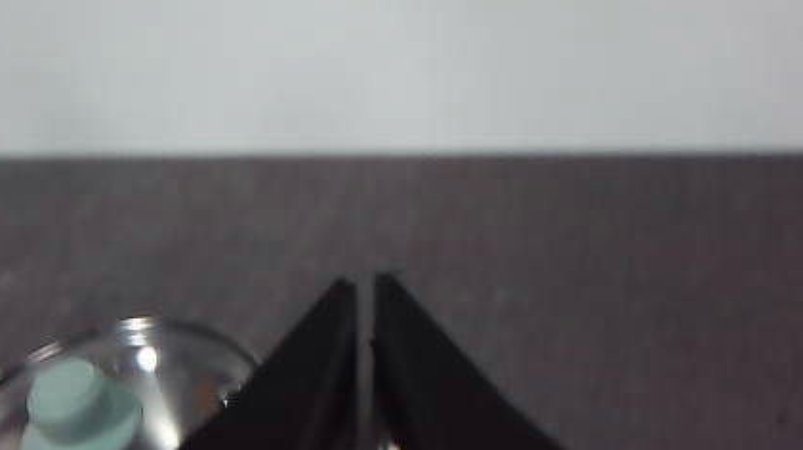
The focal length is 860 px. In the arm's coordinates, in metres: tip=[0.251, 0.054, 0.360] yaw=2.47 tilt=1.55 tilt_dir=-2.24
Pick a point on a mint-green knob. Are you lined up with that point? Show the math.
Mint-green knob: pixel (84, 416)
Going straight down, the gripper lands: below the picture
Error right in the picture ≈ -0.138 m
Error up in the picture ≈ 0.162 m
Picture right, in the arm's axes = (cos(yaw), sin(yaw)) = (cos(2.47), sin(2.47)) = (-0.783, 0.622)
Picture up, in the arm's axes = (-sin(yaw), cos(yaw)) = (-0.622, -0.783)
Move = error right × picture right + error up × picture up = -0.138 × (-0.783, 0.622) + 0.162 × (-0.622, -0.783) = (0.007, -0.213) m
Goal = tip + move = (0.251, 0.054) + (0.007, -0.213) = (0.258, -0.159) m
Length of the move = √(0.007² + (-0.213)²) = 0.213 m
Lined up (within 0.02 m)? 0.213 ≥ 0.02, so no
